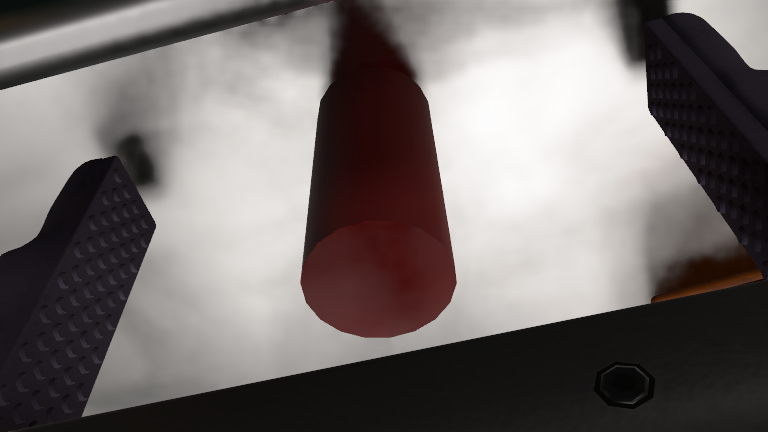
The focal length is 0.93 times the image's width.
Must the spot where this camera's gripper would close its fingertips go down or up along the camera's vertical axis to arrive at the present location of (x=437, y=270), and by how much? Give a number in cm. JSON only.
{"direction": "down", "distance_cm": 2.6}

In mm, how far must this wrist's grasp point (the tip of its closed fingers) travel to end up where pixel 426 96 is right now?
14

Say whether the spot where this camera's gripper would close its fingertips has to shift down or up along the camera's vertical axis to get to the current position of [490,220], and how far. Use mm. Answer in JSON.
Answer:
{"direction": "down", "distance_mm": 19}

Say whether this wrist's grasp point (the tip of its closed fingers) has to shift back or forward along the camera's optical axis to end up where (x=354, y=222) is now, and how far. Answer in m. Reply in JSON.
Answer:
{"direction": "back", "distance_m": 0.044}

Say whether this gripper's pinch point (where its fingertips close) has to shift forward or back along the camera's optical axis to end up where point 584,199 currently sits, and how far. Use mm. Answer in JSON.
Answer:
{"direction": "forward", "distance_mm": 22}

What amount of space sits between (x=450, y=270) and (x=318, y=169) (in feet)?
0.11

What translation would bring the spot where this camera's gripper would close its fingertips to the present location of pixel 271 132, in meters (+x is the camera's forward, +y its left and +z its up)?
(0.009, 0.024, 0.001)

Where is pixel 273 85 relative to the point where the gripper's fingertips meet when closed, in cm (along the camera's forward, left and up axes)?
(0.2, 2.3, 1.0)

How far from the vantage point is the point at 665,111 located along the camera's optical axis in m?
0.14

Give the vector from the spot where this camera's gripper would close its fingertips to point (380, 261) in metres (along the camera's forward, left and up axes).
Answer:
(-0.040, 0.000, -0.025)

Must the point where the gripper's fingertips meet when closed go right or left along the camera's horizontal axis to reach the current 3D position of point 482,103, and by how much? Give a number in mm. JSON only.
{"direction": "right", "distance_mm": 23}

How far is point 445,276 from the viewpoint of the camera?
0.374ft

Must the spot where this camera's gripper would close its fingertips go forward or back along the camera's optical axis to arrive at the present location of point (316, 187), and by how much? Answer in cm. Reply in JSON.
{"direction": "back", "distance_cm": 2.7}

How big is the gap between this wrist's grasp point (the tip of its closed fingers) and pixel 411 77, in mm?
14

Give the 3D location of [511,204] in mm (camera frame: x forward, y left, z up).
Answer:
(174, -31, 3)

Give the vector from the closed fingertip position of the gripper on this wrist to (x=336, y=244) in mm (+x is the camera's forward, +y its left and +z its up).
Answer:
(-42, 6, -22)

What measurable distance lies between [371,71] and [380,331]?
0.189 ft

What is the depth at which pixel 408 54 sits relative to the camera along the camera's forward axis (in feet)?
0.49

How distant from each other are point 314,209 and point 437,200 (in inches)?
0.82

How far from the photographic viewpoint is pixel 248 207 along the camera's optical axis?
0.17m
